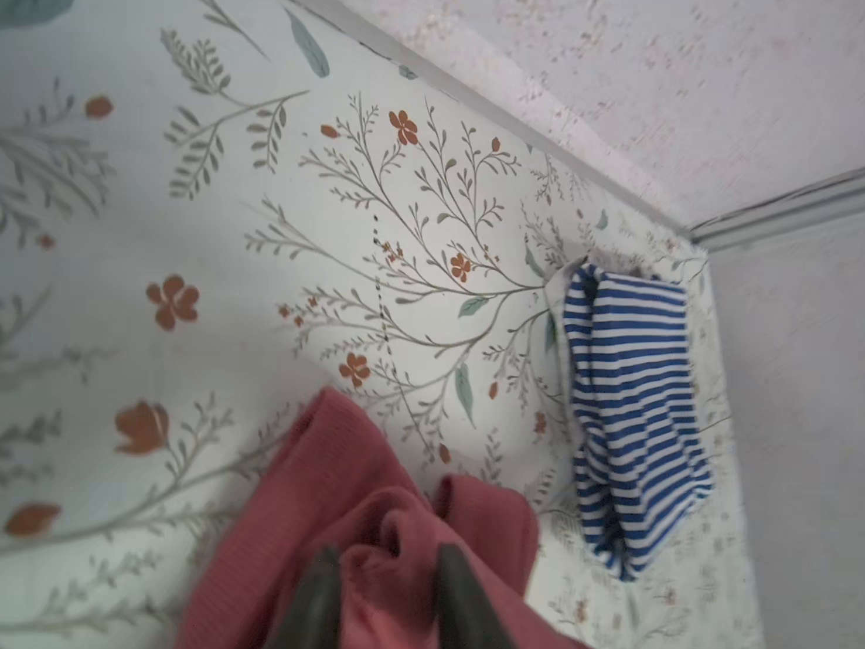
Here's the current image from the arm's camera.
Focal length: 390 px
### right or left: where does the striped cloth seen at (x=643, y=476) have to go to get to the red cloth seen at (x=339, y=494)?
left

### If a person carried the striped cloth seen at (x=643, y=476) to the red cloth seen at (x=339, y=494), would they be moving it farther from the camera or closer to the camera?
closer

